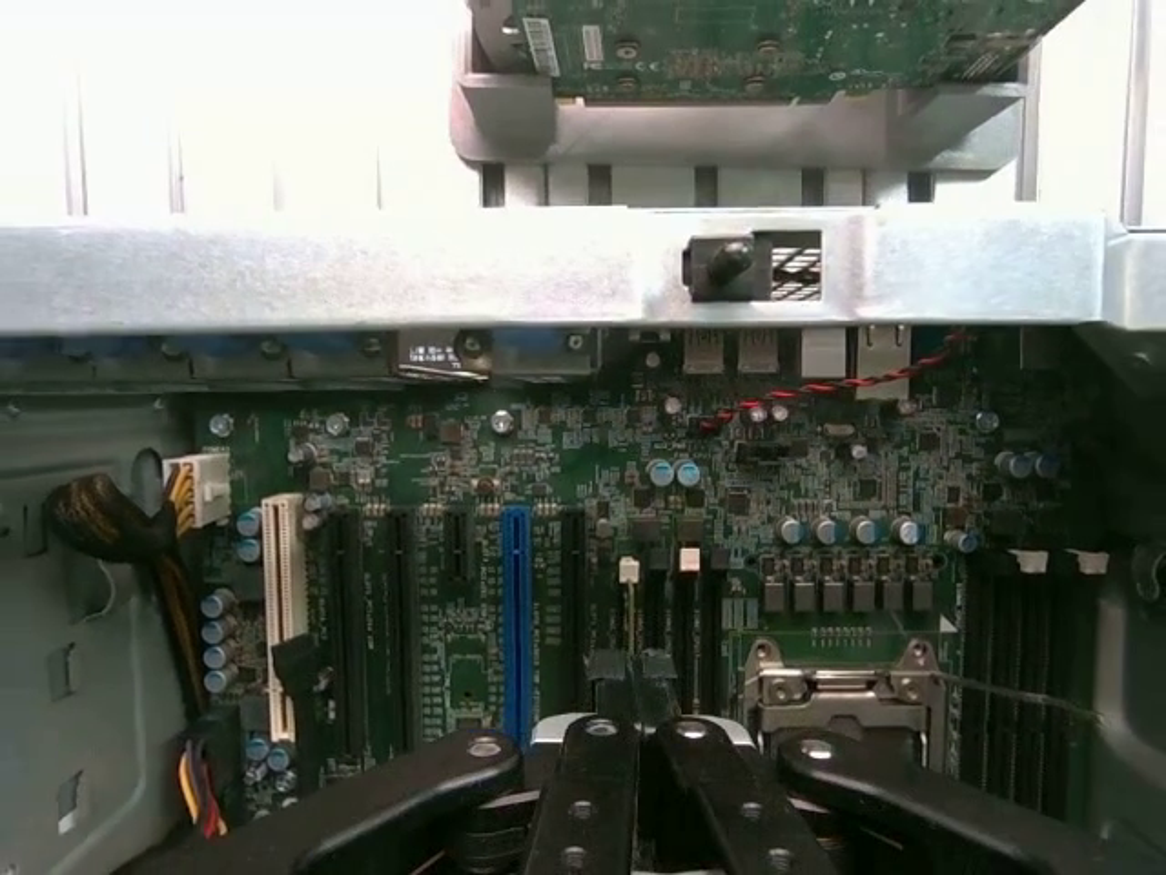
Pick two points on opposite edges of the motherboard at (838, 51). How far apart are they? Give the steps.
True span ≈ 14.7 cm
Edges: (527, 51), (1026, 51)
Span in the image = 1026 - 527 = 499 px
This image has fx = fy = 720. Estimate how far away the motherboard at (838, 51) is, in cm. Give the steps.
Depth = focal length · true span / span in the image = 720 · 14.7 / 499 = 21.2 cm
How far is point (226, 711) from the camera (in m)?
0.26
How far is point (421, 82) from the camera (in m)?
0.26
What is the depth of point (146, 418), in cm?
24.1
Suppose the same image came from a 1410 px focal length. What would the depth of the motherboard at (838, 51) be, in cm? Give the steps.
Depth = focal length · true span / span in the image = 1410 · 14.7 / 499 = 41.5 cm
